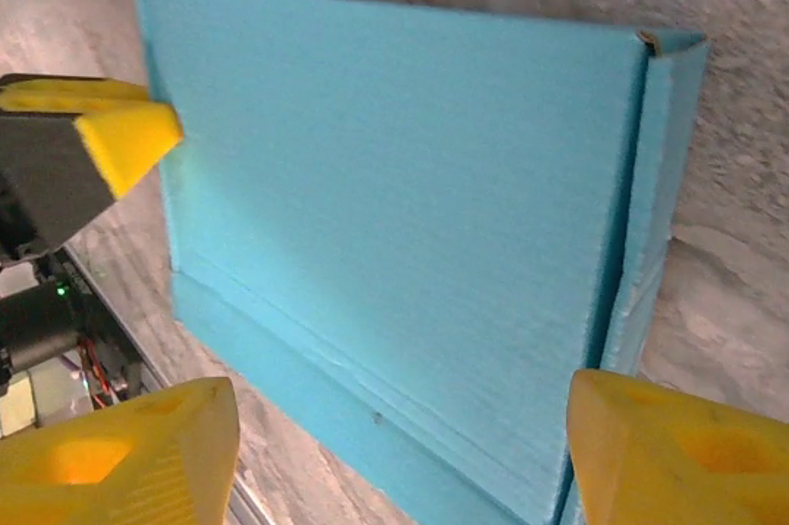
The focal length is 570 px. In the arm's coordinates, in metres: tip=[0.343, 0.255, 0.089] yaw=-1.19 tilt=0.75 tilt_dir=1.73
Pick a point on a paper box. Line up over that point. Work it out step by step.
Paper box: pixel (421, 197)
Where the gripper would land: (551, 291)
Error right in the image ≈ -0.038 m
Error up in the image ≈ 0.014 m
Image right, in the arm's axes = (cos(yaw), sin(yaw)) = (cos(-1.19), sin(-1.19)) = (0.372, -0.928)
Image up, in the arm's axes = (-sin(yaw), cos(yaw)) = (0.928, 0.372)
Move = error right * image right + error up * image up = -0.038 * (0.372, -0.928) + 0.014 * (0.928, 0.372) = (-0.001, 0.040) m
Goal = tip + move = (0.343, 0.255) + (-0.001, 0.040) = (0.342, 0.295) m
Length of the move = sqrt((-0.001)^2 + 0.040^2) = 0.040 m
Lined up before moving (within 0.02 m)? 0.040 >= 0.02, so no
